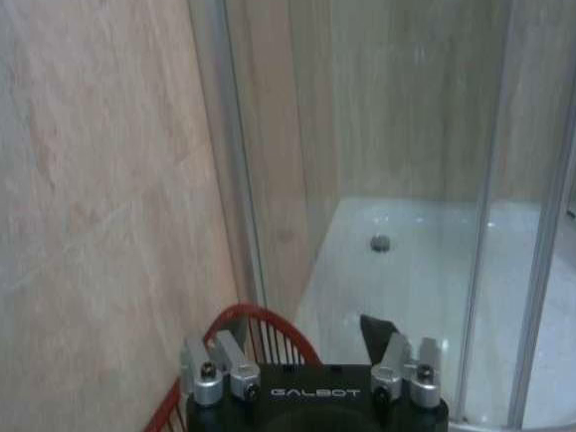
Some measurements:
(1) If I'm looking through this camera, how far away is the surface at (91, 362)?
Solution: About 33 cm.
(2) Is the surface at (107, 178) nearer the camera than the surface at (61, 40) is? Reply YES or NO.
Solution: NO
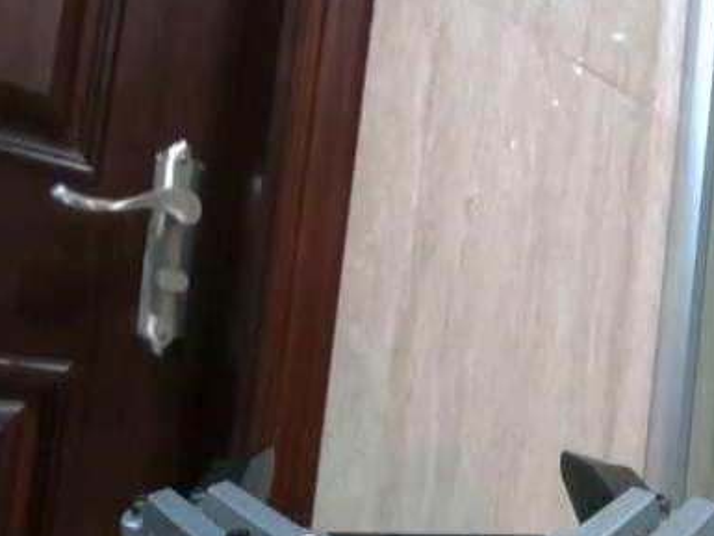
(3) If I'm looking through this camera, how far away is the surface at (455, 217)?
Solution: About 60 cm.
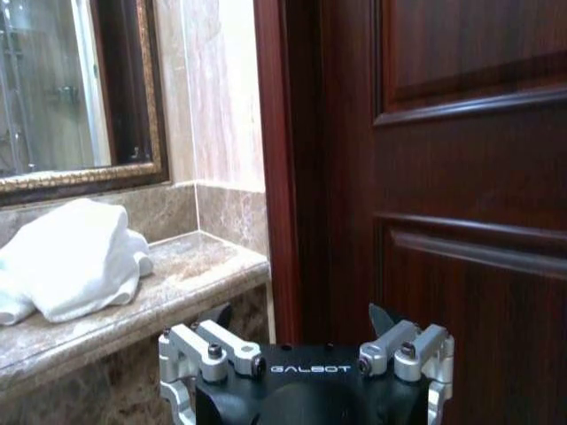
(4) If I'm looking through this camera, how far away is the surface at (470, 290)?
Solution: About 43 cm.
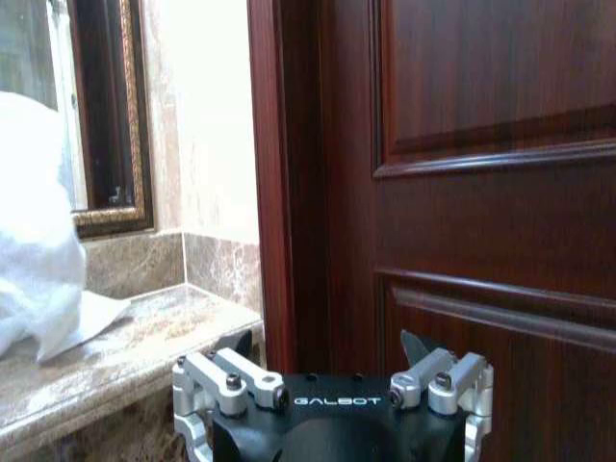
(5) If I'm looking through this camera, how far away is the surface at (253, 279)?
Solution: About 64 cm.
